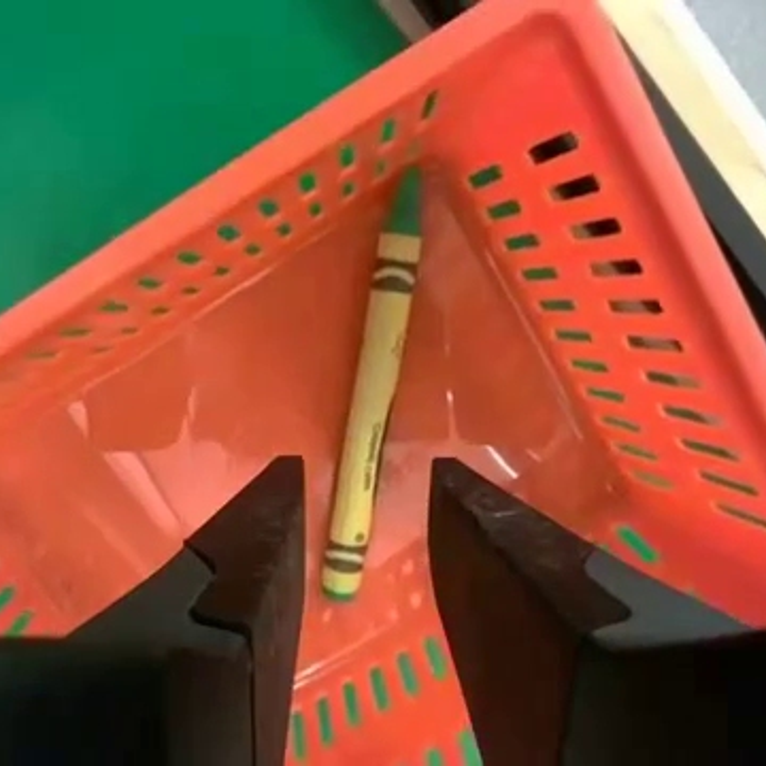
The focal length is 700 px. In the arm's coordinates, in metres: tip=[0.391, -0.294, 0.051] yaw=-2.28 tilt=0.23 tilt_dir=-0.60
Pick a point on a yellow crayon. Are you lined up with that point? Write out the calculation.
Yellow crayon: at (367, 411)
Spot straight below the gripper: (367, 445)
Error right in the picture ≈ 0.001 m
Error up in the picture ≈ 0.007 m
Picture right, in the arm's axes = (cos(yaw), sin(yaw)) = (cos(-2.28), sin(-2.28)) = (-0.651, -0.759)
Picture up, in the arm's axes = (-sin(yaw), cos(yaw)) = (0.759, -0.651)
Move = error right * picture right + error up * picture up = 0.001 * (-0.651, -0.759) + 0.007 * (0.759, -0.651) = (0.005, -0.005) m
Target = tip + move = (0.391, -0.294) + (0.005, -0.005) = (0.396, -0.299) m
Distance to move = sqrt(0.005^2 + (-0.005)^2) = 0.007 m
Lined up (within 0.02 m)? 0.007 < 0.02, so yes
